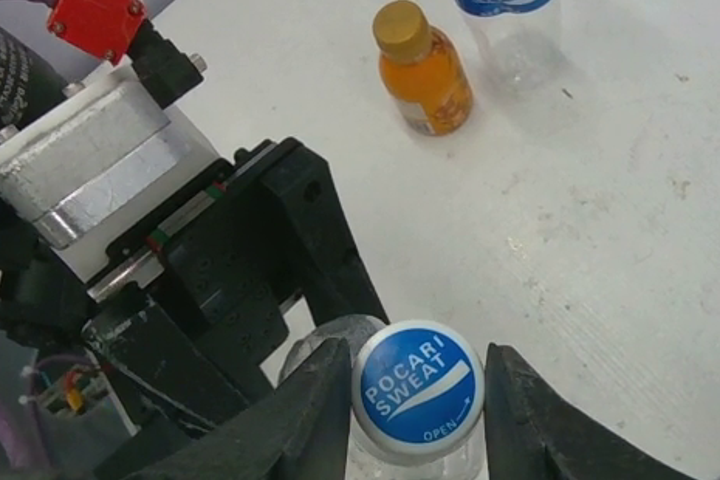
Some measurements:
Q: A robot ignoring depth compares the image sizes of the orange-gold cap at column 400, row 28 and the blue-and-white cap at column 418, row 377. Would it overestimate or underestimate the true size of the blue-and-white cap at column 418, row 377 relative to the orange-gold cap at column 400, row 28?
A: Overestimate
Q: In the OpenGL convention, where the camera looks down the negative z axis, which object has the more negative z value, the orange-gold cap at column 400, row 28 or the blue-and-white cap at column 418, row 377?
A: The orange-gold cap
